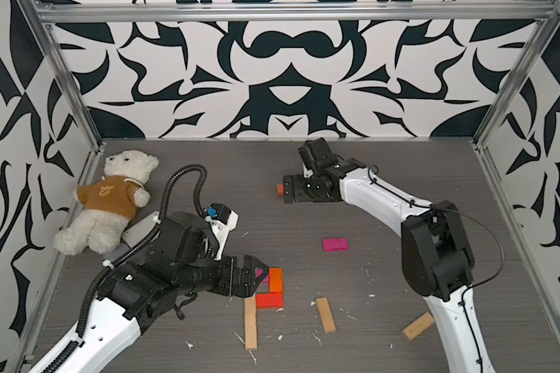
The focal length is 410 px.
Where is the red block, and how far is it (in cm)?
(273, 300), 91.3 cm
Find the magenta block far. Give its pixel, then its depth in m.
(329, 244), 1.000 m
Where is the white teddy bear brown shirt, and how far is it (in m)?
(109, 203), 0.996 m
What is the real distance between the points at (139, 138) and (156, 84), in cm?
21.1
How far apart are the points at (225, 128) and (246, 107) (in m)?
0.107
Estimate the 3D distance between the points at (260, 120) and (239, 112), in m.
0.071
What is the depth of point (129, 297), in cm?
51.8
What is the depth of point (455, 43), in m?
1.035
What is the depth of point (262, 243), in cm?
100.8
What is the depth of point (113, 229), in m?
0.920
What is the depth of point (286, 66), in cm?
108.9
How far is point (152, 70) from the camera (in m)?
1.087
